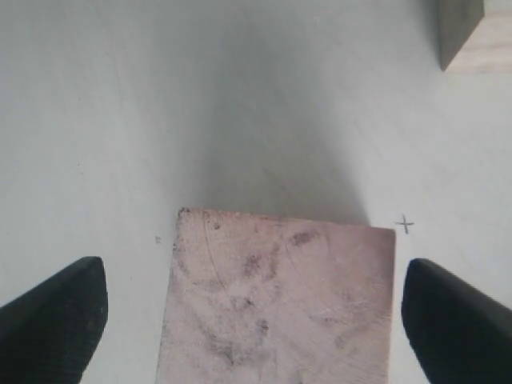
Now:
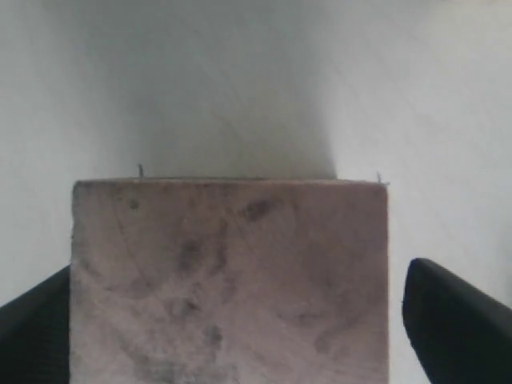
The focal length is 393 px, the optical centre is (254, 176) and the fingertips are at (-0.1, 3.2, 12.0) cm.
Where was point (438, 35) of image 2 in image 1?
[442, 98]
